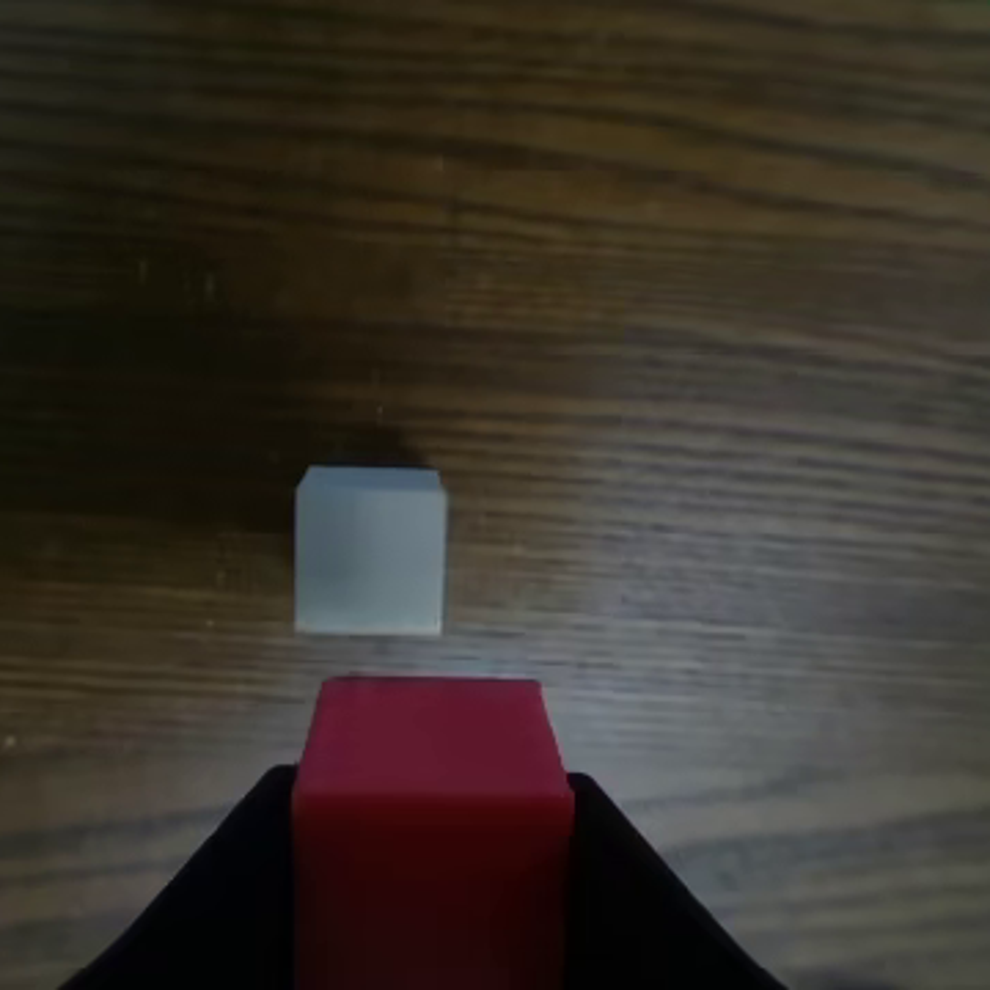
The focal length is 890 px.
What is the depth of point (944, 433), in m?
0.182
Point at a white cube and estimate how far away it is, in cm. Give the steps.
Location: (372, 510)
Opposite edges: (295, 551), (444, 551)
Span in pixels = 444 - 295 = 149 px
Actual span ≈ 2.5 cm
Depth = focal length × actual span / span in pixels = 890 × 2.5 / 149 = 14.9 cm
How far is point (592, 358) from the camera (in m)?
0.177
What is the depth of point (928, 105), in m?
0.171
